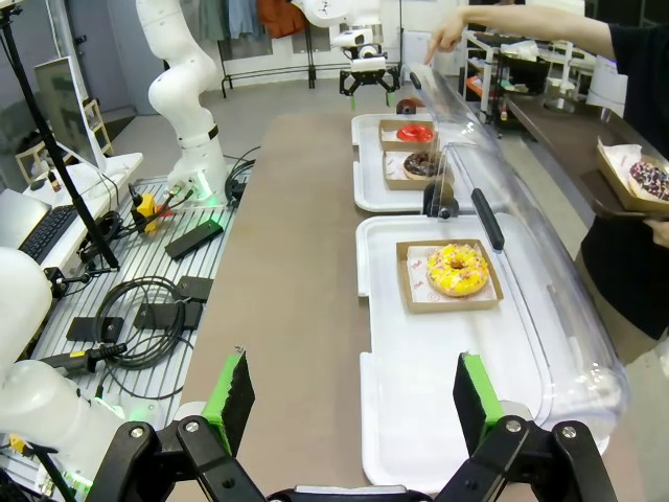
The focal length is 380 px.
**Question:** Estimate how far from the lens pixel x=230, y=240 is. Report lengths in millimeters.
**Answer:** Roughly 692 millimeters

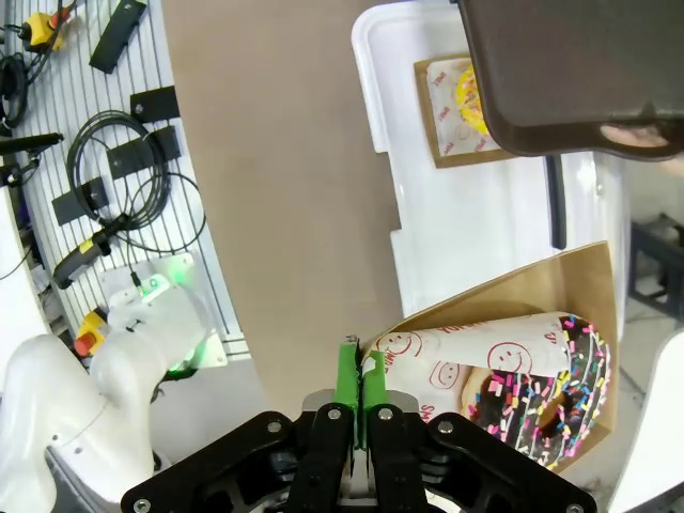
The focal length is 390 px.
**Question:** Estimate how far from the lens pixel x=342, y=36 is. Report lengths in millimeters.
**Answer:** Roughly 425 millimeters

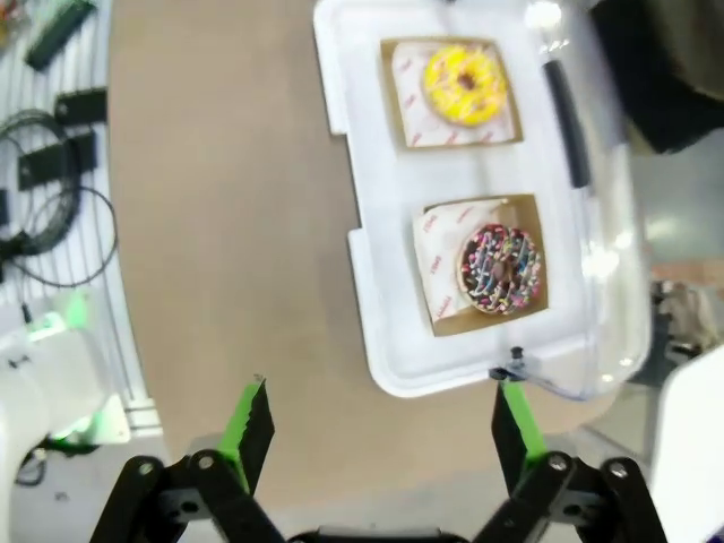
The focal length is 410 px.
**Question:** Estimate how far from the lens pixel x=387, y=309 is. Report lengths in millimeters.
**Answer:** Roughly 425 millimeters

